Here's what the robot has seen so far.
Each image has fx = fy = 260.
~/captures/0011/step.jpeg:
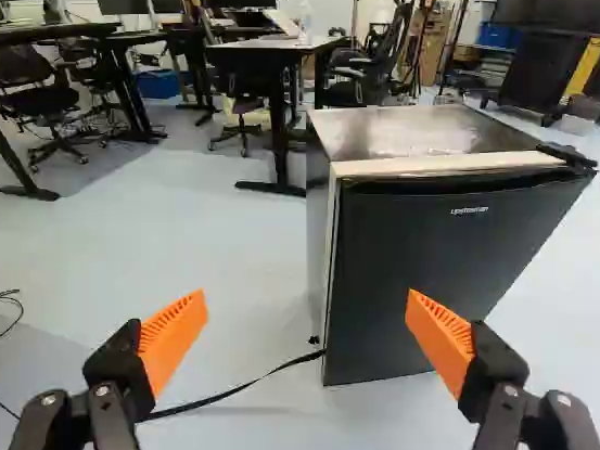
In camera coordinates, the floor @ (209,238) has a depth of 5ft.
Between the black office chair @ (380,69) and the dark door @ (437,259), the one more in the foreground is the dark door.
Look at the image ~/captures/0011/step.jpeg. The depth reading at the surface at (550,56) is 10ft.
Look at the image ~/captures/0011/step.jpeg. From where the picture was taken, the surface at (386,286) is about 2ft away.
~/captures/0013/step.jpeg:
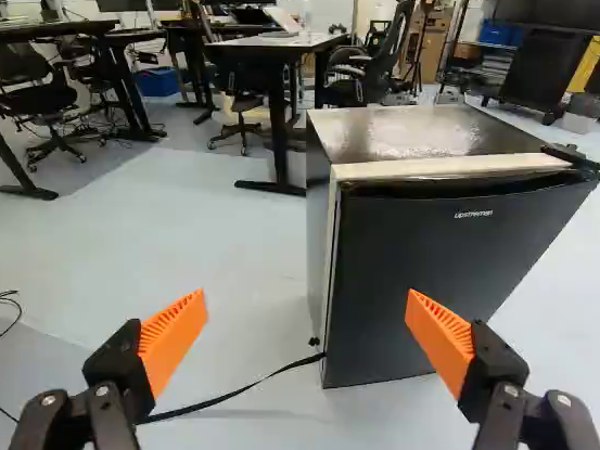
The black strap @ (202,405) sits 3ft from the camera.
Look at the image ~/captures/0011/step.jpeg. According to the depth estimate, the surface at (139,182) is 7ft from the camera.
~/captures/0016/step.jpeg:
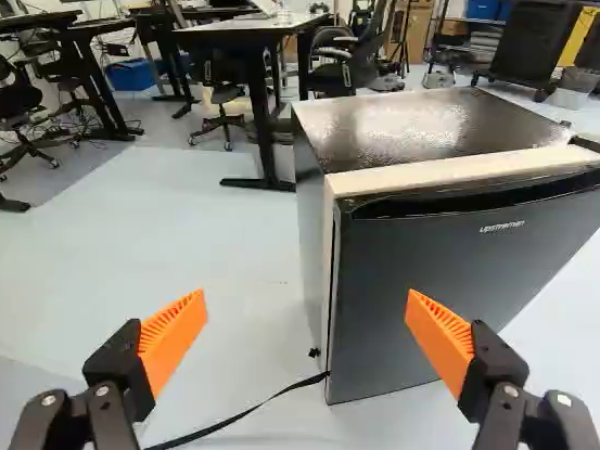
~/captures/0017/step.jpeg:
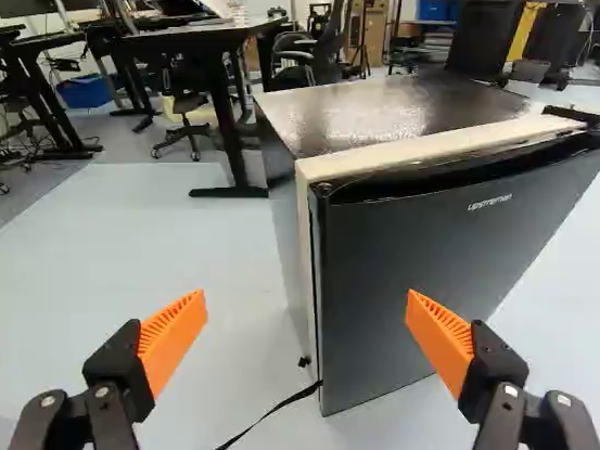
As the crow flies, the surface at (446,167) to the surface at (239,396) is 3ft.
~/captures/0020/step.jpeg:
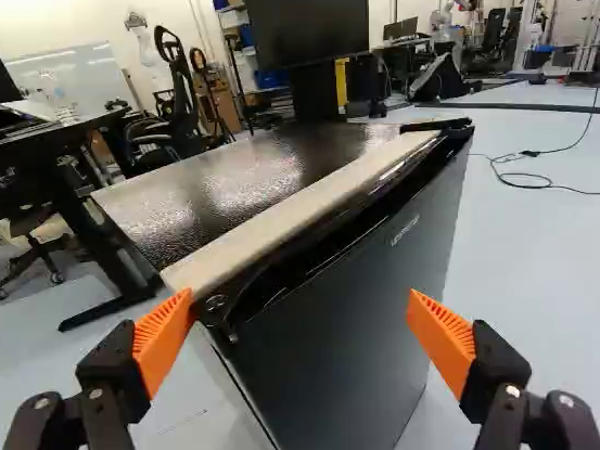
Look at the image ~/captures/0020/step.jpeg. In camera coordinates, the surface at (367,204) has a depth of 1ft.
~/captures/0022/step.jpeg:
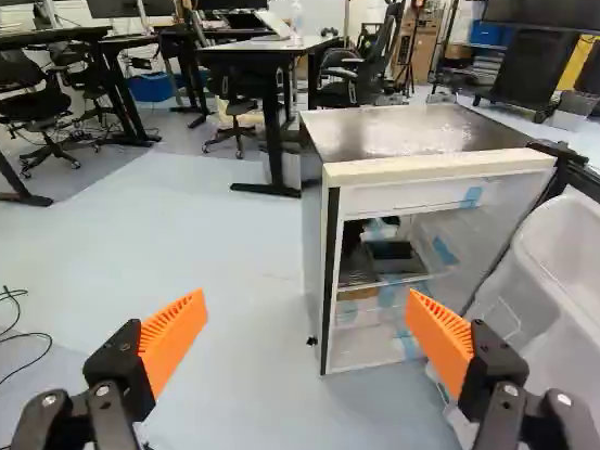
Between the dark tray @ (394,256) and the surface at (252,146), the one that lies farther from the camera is the surface at (252,146).
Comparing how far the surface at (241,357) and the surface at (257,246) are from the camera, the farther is the surface at (257,246).
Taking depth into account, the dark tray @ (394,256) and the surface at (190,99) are 13ft apart.
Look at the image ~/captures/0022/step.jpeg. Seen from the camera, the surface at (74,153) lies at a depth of 9ft.
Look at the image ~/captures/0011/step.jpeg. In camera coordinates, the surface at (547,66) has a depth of 10ft.
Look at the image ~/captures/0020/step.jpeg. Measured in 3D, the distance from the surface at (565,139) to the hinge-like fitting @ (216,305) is 11ft.
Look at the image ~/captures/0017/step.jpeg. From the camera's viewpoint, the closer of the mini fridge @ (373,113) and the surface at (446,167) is the surface at (446,167).
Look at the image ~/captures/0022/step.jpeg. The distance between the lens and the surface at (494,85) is 12ft.
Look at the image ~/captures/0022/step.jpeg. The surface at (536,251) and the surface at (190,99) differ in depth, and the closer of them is the surface at (536,251).
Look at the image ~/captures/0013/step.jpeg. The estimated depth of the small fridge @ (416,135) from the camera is 2ft.
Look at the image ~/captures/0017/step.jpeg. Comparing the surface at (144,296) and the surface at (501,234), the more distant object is the surface at (144,296).
